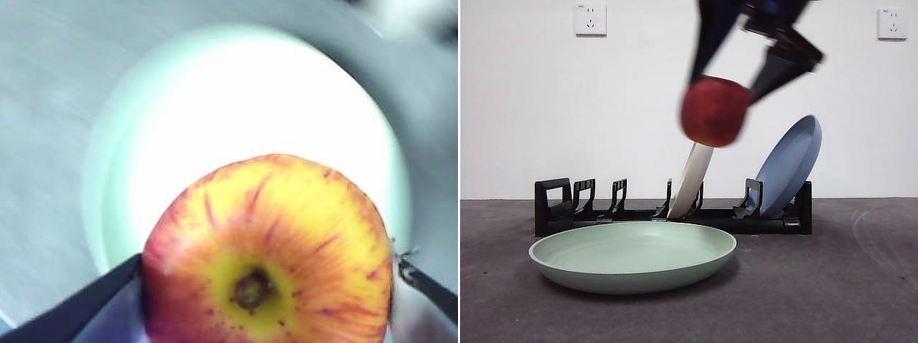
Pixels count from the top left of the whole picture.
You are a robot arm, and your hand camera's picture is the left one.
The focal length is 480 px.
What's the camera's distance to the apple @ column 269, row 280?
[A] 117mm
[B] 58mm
A
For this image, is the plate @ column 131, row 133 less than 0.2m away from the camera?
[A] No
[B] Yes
A
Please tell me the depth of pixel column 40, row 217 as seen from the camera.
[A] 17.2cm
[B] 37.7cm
B
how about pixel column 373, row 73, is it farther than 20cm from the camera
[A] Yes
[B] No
A
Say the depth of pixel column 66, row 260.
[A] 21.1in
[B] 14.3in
B
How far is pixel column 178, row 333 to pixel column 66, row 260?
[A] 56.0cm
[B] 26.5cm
B
